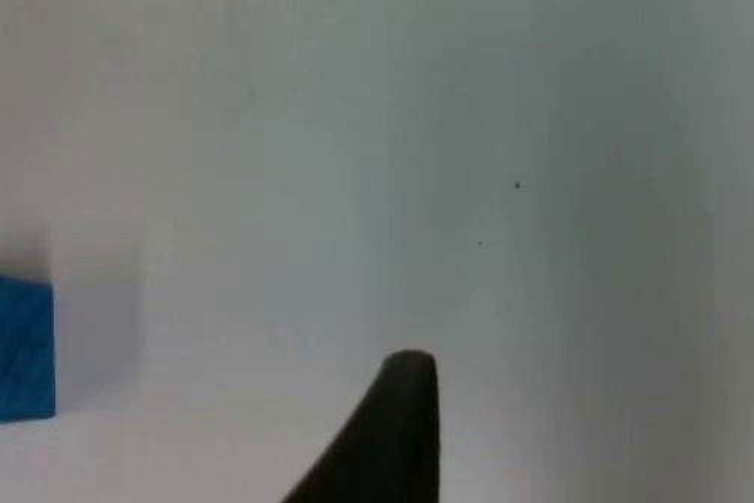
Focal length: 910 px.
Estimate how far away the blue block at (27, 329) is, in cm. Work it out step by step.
Actual size ≈ 5.0 cm
Edges: (27, 280), (27, 419)
Apparent size = 419 − 280 = 139 px
Distance = focal length × actual size ÷ apparent size = 910 × 5.0 ÷ 139 = 32.7 cm
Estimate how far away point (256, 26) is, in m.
0.375
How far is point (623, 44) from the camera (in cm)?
36.8
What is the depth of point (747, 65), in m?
0.365
